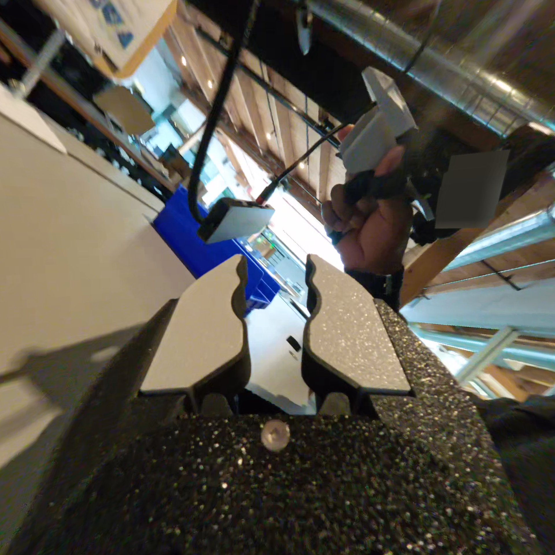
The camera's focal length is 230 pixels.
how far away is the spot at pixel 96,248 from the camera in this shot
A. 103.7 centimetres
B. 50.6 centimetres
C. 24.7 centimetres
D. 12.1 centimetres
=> C
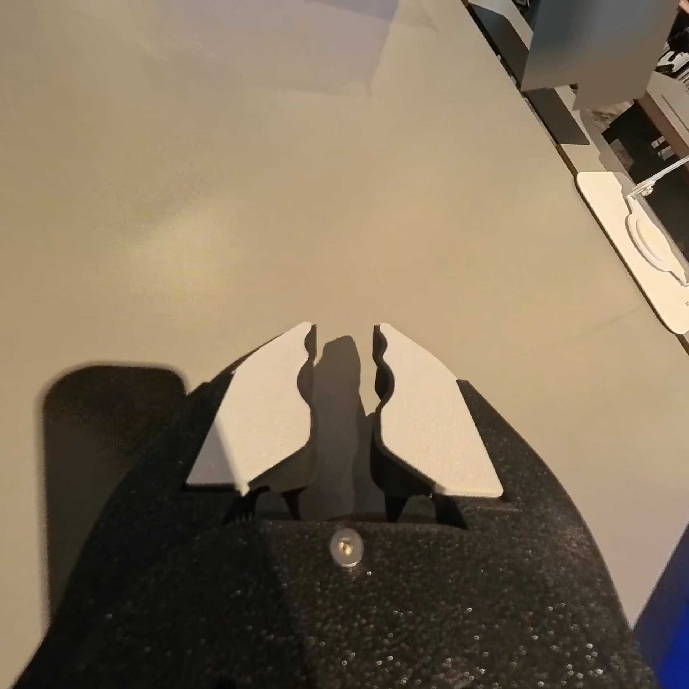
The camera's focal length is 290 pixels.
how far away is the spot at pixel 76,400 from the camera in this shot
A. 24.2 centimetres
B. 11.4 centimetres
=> B
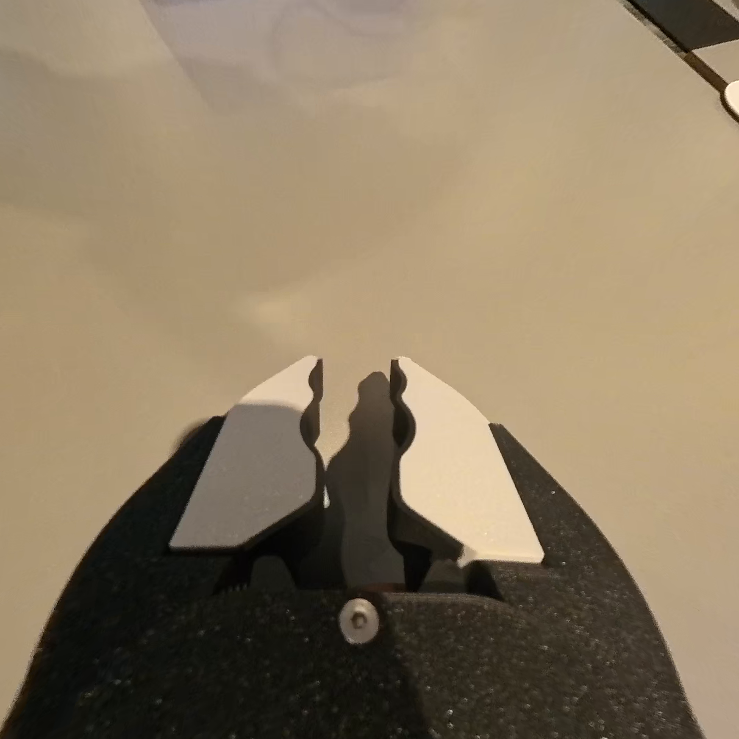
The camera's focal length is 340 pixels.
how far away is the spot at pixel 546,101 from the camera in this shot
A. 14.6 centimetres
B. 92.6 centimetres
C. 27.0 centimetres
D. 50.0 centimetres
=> C
